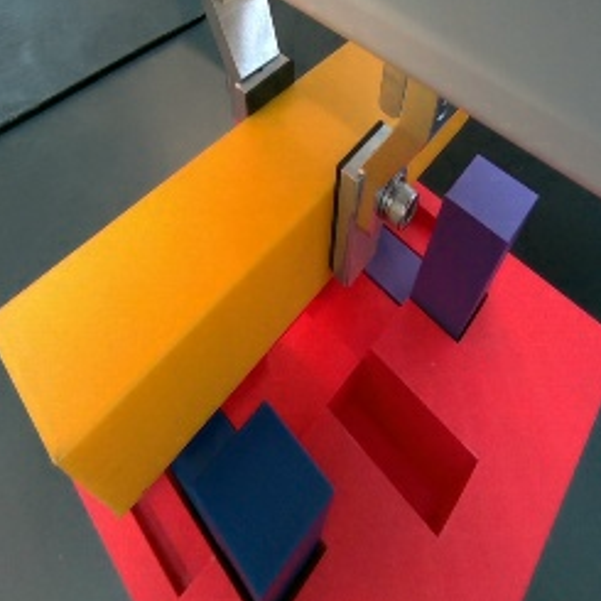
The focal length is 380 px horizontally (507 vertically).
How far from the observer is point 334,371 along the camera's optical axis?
0.661ft

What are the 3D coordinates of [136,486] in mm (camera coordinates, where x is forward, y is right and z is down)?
(102, -44, 38)

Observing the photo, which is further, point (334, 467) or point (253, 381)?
point (253, 381)

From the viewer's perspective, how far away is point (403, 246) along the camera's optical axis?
0.241 m

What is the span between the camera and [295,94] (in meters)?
0.135

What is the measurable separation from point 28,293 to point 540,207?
298mm

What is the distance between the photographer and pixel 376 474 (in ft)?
0.554

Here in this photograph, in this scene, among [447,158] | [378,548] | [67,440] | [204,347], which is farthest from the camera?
[447,158]

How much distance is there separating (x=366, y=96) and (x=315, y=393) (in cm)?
10.9

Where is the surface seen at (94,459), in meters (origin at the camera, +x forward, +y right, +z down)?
(0.082, -0.045, 0.026)

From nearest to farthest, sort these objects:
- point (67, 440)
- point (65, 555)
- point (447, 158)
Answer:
point (67, 440)
point (65, 555)
point (447, 158)

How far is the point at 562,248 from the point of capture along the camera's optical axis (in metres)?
0.270

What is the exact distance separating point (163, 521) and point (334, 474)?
0.251 ft

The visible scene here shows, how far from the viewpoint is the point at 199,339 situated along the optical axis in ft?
0.304

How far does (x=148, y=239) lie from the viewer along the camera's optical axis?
0.100 meters

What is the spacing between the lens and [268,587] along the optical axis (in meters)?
0.100

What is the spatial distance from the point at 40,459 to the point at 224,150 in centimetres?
19.1

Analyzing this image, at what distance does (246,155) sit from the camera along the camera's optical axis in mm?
118

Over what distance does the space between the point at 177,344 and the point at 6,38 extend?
0.395 metres

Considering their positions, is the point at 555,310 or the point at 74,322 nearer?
the point at 74,322

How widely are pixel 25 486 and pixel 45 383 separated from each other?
0.573 feet

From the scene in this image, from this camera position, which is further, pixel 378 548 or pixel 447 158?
pixel 447 158

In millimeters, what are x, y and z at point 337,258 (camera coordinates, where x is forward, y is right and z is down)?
(128, 12, -10)
